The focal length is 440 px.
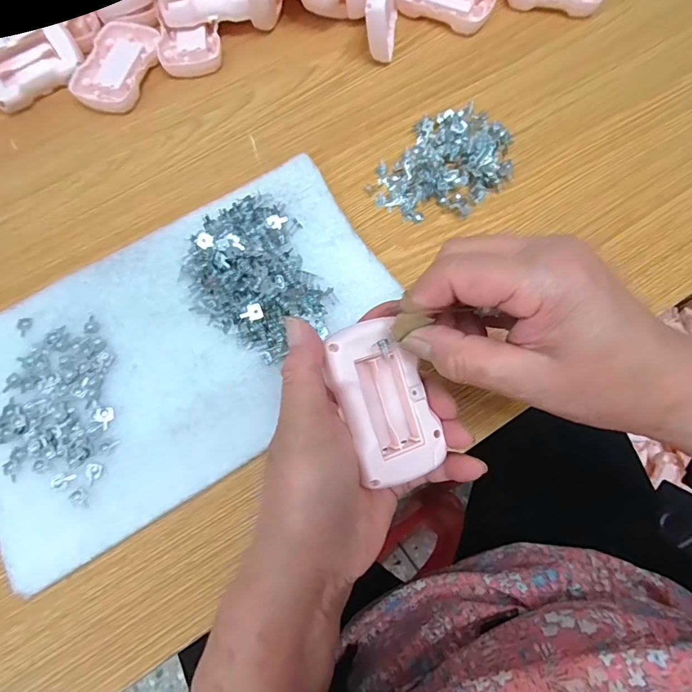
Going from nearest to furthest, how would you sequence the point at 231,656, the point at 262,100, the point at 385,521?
the point at 231,656, the point at 385,521, the point at 262,100

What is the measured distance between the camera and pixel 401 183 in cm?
35.5

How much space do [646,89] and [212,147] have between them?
0.382 m

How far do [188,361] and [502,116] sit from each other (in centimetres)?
32.8

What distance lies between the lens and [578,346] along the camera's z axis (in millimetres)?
178

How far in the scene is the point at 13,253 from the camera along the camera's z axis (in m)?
0.347

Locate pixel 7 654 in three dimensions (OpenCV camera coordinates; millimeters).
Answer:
(-200, 183, 261)

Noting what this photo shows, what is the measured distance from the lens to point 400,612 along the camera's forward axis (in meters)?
0.343

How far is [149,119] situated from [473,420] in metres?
0.367

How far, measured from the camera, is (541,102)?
387 millimetres

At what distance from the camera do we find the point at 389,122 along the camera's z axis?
1.259ft

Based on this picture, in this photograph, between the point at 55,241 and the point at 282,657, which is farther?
the point at 55,241

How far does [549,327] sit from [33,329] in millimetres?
338

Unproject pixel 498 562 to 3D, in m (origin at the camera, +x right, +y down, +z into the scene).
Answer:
(0.120, 0.171, 0.349)

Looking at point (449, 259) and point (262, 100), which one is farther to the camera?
point (262, 100)

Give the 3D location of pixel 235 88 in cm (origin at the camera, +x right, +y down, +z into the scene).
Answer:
(-9.8, -22.7, 39.0)

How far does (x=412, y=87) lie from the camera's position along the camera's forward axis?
0.392 m

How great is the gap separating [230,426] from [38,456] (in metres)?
0.126

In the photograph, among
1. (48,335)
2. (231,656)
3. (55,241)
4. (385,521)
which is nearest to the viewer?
(231,656)

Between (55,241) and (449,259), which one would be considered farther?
(55,241)

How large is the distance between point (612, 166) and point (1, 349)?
19.45 inches

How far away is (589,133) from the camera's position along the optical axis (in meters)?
0.378

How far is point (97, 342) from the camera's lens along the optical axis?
314mm
